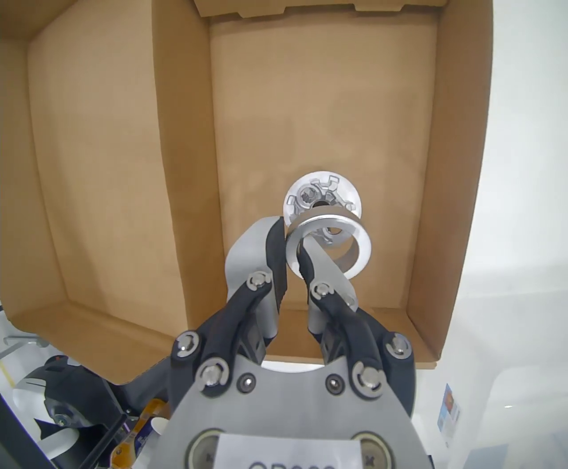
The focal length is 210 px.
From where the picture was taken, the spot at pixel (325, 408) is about 5.5 centimeters away.
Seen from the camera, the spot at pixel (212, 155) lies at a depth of 21.1 centimeters.
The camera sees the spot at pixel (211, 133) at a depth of 20.5 centimeters.
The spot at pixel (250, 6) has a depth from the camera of 16.5 centimeters.
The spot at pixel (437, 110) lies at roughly 17.4 centimeters from the camera.
